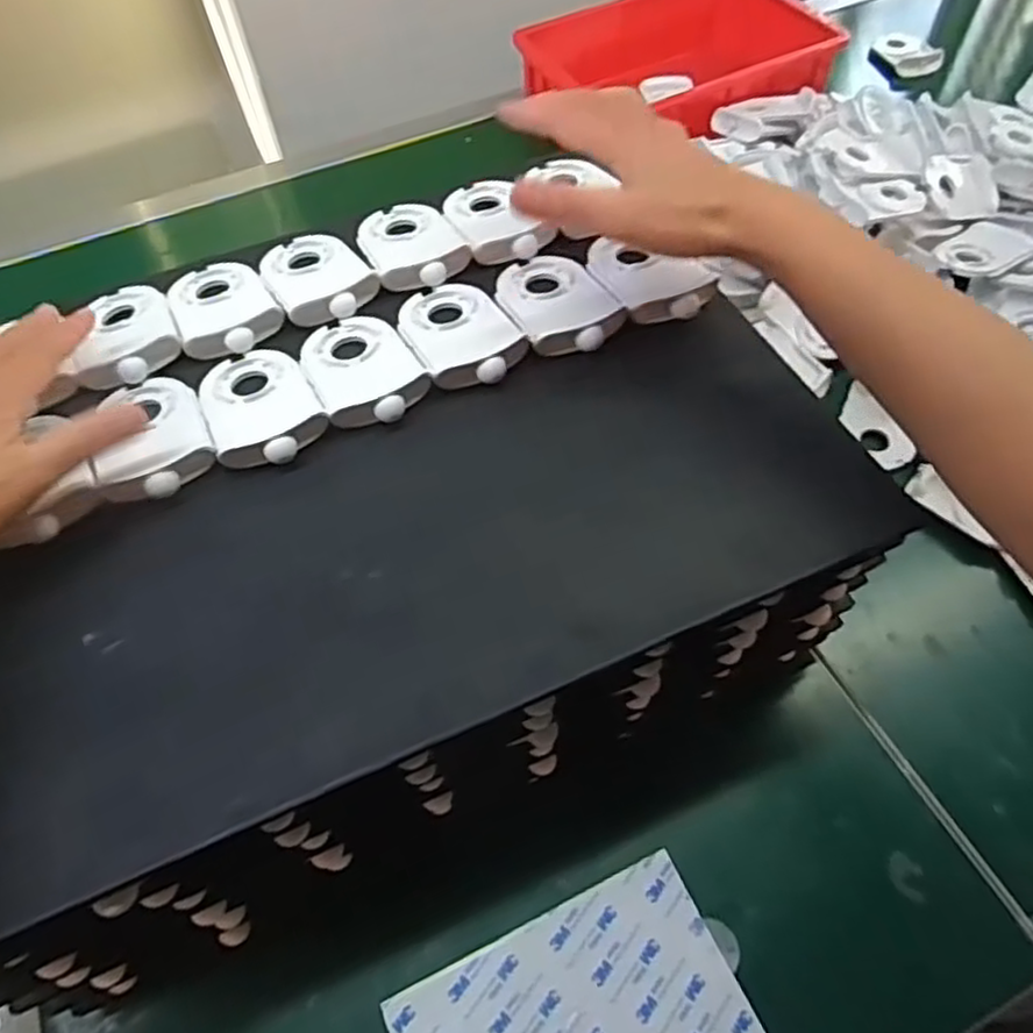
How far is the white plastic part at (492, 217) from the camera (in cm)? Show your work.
Endpoints: (466, 187), (527, 259)
Physical size ≈ 6.2 cm
Size in the image = √((527 − 466)² + (259 − 187)²) = 94 px
Focal length ≈ 760 px
Distance from the camera = focal length × physical size ÷ size in the image = 760 × 6.2 ÷ 94 = 50.1 cm
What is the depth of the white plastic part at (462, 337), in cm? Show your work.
Endpoints: (416, 293), (499, 382)
Physical size ≈ 7.0 cm
Size in the image = √((499 − 416)² + (382 − 293)²) = 122 px
Distance from the camera = focal length × physical size ÷ size in the image = 760 × 7.0 ÷ 122 = 43.6 cm
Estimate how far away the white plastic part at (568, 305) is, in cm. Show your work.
Endpoints: (524, 263), (597, 349)
Physical size ≈ 6.6 cm
Size in the image = √((597 − 524)² + (349 − 263)²) = 113 px
Distance from the camera = focal length × physical size ÷ size in the image = 760 × 6.6 ÷ 113 = 44.4 cm
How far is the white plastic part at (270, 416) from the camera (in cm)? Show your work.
Endpoints: (207, 426), (313, 391)
Physical size ≈ 6.0 cm
Size in the image = √((313 − 207)² + (426 − 391)²) = 112 px
Distance from the camera = focal length × physical size ÷ size in the image = 760 × 6.0 ÷ 112 = 40.7 cm
